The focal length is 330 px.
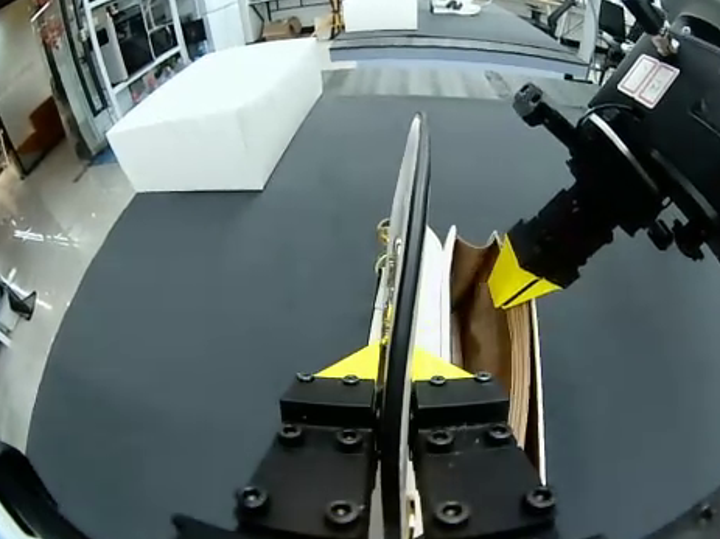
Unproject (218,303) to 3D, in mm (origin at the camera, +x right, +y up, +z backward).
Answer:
(-173, -45, -375)

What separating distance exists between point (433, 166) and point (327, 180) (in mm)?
170

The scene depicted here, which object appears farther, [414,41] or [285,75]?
[414,41]

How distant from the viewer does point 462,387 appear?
3.40 inches

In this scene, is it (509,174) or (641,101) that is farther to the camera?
(509,174)

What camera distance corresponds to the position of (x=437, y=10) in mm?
1433

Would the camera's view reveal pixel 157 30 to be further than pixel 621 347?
Yes

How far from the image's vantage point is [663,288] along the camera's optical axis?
308mm

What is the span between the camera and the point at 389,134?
0.570 metres

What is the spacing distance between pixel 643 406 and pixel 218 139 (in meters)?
0.647

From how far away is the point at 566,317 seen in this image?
316 mm

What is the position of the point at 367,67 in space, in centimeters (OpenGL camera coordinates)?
(1.2, 58.6, -83.1)

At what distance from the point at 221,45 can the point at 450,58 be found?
14.877 ft

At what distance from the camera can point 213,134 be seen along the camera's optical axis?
0.424 meters

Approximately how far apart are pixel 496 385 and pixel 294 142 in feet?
1.944

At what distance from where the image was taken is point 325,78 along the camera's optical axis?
0.798m

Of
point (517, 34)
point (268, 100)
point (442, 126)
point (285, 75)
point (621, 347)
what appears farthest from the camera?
point (517, 34)

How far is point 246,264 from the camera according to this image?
0.409 m

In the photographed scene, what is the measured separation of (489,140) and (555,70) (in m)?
0.804

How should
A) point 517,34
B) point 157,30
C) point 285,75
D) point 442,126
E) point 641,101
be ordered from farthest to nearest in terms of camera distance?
point 157,30 → point 517,34 → point 442,126 → point 285,75 → point 641,101

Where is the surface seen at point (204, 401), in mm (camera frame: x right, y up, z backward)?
(-165, -142, -301)

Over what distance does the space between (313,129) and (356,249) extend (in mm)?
332

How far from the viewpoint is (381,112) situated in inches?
24.88
